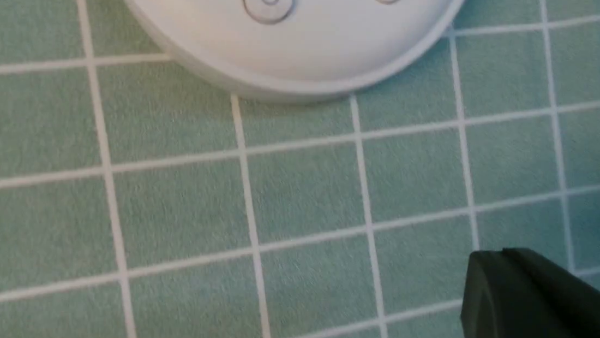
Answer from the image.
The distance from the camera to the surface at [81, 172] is 0.170 m.
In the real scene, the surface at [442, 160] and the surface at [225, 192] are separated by 0.089 m, point to point.
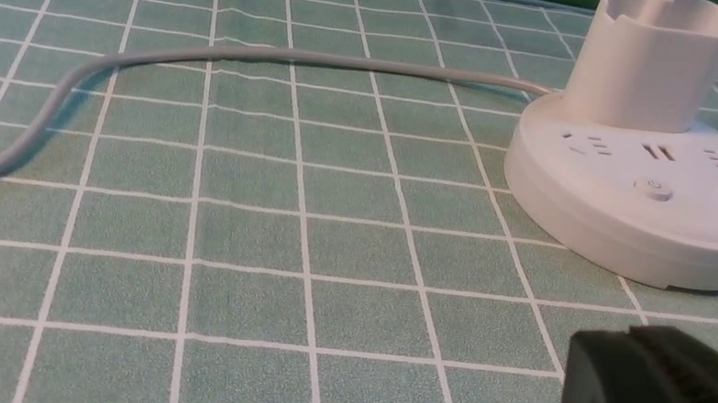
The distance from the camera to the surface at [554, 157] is 0.399 m.
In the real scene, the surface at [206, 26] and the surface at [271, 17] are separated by 0.048 m, point to point.
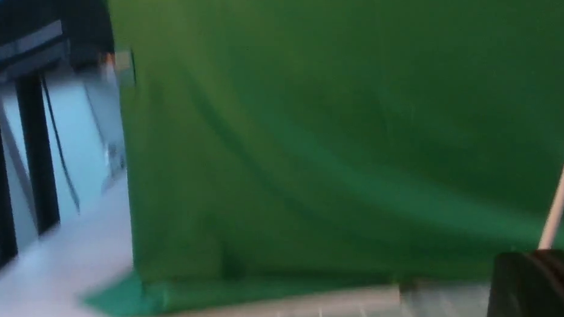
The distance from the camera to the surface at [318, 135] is 0.521 m.
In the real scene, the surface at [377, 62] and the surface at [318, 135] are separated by 0.089 m, point to point.
